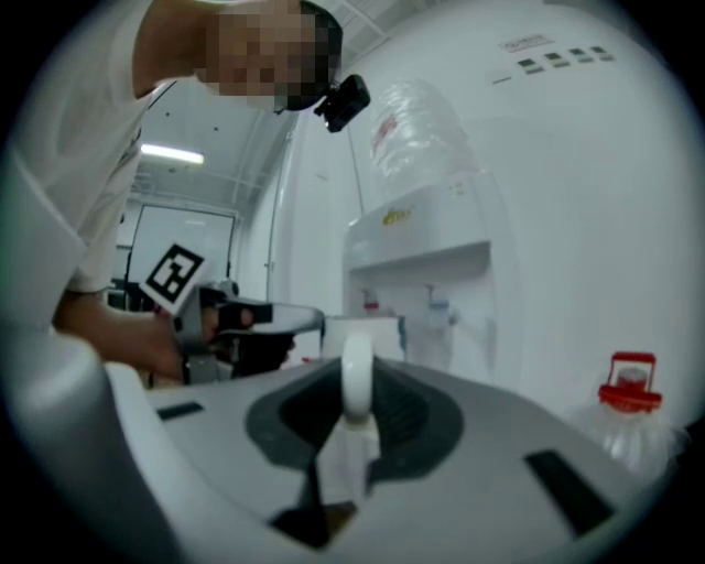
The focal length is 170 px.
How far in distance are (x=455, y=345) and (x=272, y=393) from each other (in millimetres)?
227

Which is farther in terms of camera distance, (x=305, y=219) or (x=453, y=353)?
(x=305, y=219)

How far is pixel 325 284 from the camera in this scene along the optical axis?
2.621 ft

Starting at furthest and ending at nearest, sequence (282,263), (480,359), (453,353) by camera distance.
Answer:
(282,263), (453,353), (480,359)

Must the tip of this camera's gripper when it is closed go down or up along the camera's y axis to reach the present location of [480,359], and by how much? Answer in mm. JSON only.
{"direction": "down", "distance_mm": 51}

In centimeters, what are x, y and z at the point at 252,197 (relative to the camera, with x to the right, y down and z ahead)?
(-253.5, -198.0, 345.5)

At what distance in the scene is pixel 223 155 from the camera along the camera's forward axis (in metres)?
2.20

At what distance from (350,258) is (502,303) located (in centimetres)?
25.5

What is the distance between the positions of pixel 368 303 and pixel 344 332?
141 mm

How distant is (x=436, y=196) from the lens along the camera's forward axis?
199mm

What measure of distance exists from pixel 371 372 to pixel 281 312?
105mm

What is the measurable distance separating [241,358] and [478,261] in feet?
1.00

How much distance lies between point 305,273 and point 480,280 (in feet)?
2.25

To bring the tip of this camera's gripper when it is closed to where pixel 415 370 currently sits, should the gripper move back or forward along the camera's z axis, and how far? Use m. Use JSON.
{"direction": "back", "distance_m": 0.023}

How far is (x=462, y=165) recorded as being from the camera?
9.72 inches

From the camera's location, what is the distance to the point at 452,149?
244 mm

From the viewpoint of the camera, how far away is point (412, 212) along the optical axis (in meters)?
0.23

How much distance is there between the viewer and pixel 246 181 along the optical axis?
115.50 inches

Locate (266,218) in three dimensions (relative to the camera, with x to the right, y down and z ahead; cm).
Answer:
(-129.1, -85.6, 213.5)

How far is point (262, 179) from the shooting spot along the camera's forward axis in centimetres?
302.7

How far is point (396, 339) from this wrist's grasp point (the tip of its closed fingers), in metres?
0.04

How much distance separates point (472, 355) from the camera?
18.0 cm

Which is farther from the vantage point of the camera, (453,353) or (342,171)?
(342,171)

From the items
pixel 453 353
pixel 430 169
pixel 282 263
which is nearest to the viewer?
pixel 453 353

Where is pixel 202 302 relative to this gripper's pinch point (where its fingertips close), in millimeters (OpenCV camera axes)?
(-140, -30, 17)

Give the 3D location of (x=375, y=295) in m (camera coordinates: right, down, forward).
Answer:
(0.037, 0.034, 0.315)

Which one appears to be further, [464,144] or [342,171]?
[342,171]
